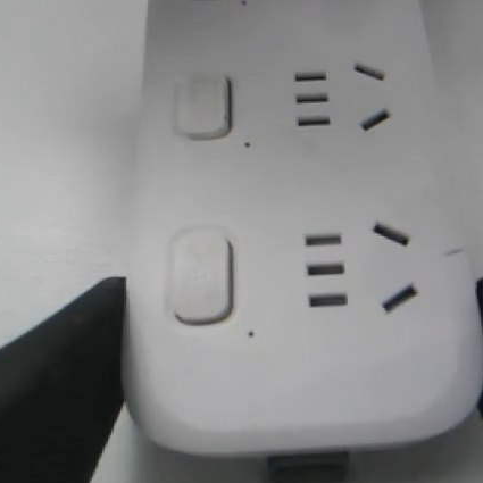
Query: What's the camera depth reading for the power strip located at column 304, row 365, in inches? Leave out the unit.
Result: 3.9
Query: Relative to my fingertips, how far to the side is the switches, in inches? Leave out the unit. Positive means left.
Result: 0.8
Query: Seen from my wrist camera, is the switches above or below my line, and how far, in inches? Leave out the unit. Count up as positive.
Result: 0.8
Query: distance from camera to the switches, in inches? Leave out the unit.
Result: 4.2
